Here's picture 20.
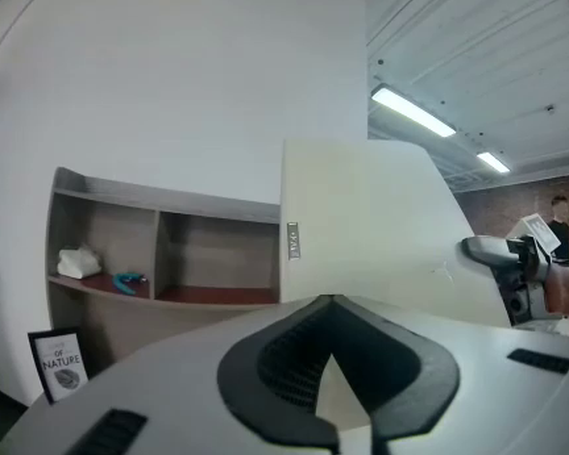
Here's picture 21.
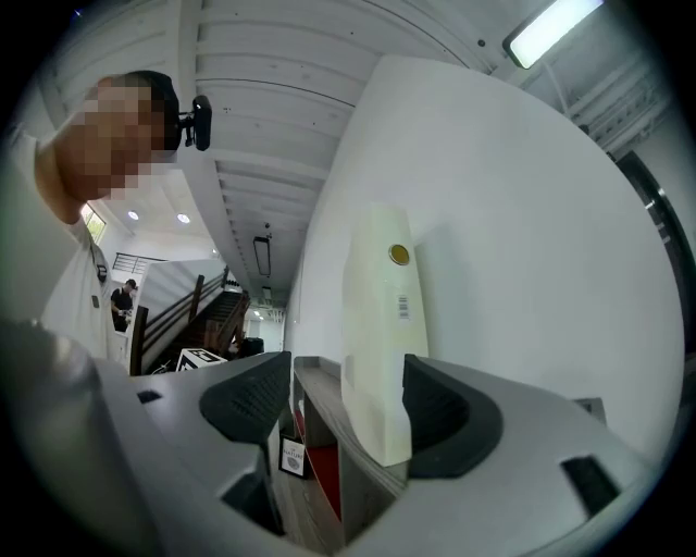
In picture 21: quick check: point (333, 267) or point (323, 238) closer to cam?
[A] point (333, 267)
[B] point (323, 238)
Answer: A
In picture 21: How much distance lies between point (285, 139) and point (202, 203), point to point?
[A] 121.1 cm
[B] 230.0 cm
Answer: A
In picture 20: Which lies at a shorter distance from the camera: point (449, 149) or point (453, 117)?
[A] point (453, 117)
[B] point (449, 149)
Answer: A
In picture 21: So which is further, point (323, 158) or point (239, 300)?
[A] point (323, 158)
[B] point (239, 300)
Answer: B
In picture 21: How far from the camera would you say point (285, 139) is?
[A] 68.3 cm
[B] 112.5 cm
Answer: B
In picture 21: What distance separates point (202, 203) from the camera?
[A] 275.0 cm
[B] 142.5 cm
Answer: B
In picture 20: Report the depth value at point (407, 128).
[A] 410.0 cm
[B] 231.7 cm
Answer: B
